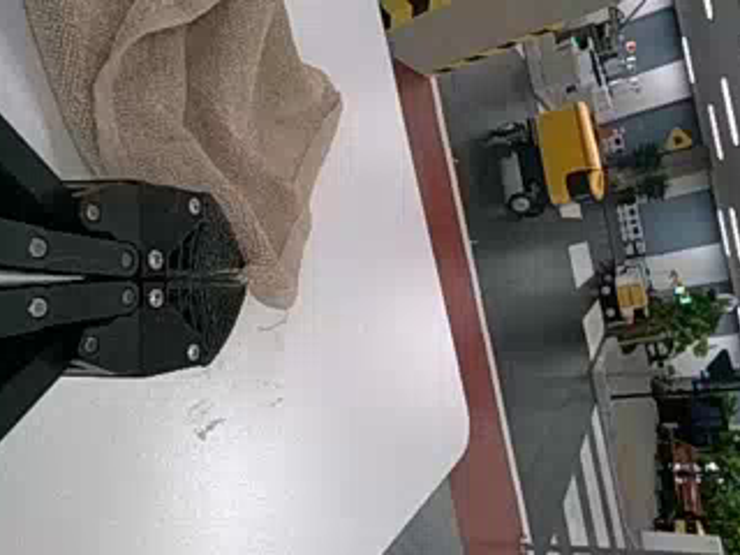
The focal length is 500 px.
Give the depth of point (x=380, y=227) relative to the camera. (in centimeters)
44.5 cm

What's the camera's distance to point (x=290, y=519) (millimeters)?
292 mm

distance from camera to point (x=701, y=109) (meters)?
11.276 m

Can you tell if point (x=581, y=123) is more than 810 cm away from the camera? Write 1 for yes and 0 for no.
0

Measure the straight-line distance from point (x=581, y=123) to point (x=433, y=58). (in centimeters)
159.1 cm

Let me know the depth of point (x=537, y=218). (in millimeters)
4985 mm

